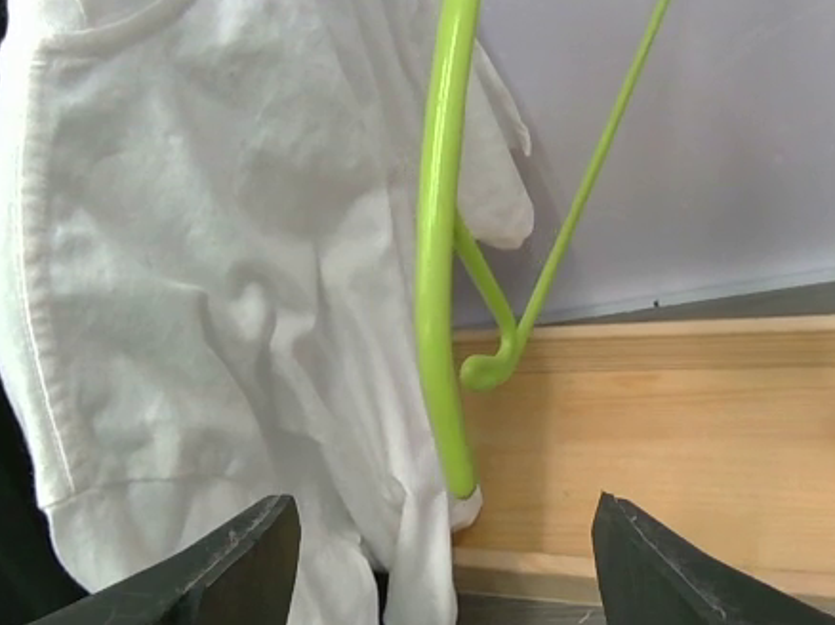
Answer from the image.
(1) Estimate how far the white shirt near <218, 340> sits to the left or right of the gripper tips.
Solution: left: 8.6 centimeters
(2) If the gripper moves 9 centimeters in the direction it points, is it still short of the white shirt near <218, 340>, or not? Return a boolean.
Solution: true
